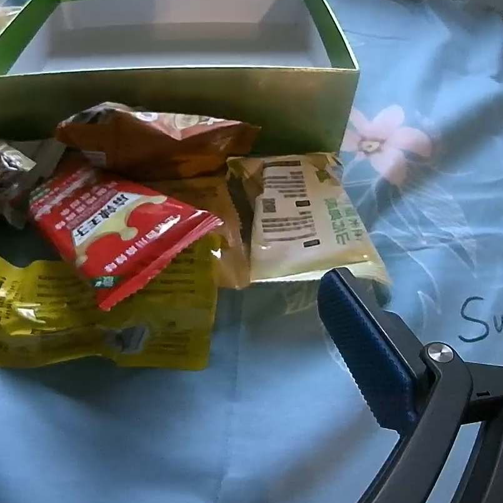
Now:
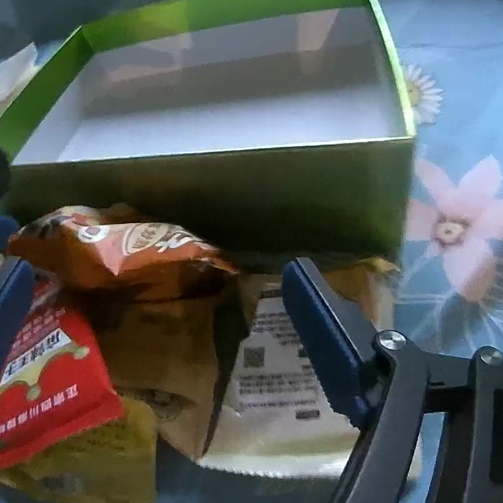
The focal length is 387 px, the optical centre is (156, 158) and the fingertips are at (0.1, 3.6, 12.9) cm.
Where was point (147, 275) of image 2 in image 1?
[193, 145]
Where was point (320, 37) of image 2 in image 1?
[261, 14]
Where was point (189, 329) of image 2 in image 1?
[213, 194]
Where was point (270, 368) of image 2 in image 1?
[280, 213]
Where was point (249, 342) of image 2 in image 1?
[264, 195]
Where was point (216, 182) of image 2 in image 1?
[209, 92]
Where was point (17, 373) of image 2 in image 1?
[94, 230]
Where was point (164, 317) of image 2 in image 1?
[188, 188]
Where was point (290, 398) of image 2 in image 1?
[296, 234]
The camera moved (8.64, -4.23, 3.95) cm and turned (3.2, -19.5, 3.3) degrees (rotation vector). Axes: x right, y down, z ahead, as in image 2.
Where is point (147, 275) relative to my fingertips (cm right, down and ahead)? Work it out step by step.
In image 1: (193, 145)
Lens distortion: small
With the camera's turn undone = (193, 145) rotated by (-3.2, 19.5, -3.3) degrees = (336, 160)
Parallax in x = 336 - 147 = 189 px
Pixels from centre = 336 - 156 = 180 px
Depth = (focal length * move right - pixels from centre * move ahead) / parallax = (387 * 8.64 - 180 * 3.95) / 189 = (3343.68 - 711) / 189 = 2632.68 / 189 = 13.9 cm
Right of the camera ~ -0.3 cm
Down from the camera ~ 4.4 cm
From the fingertips = (right, down, depth) - fingertips = (-0.3, 4.4, 13.9) - (0.1, 3.6, 12.9) = (-0.4, 0.8, 1.0) cm
Between the fingers? maybe
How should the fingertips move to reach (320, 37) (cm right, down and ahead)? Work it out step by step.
In image 1: (261, 14)
Lens distortion: too large to triangulate
Depth by eye ~ 29.0 cm
Right of the camera ~ 13.7 cm
Down from the camera ~ -10.0 cm
From the fingertips = (right, down, depth) - fingertips = (13.7, -10.0, 29.0) - (0.1, 3.6, 12.9) = (13.6, -13.6, 16.1) cm
Between the fingers? no
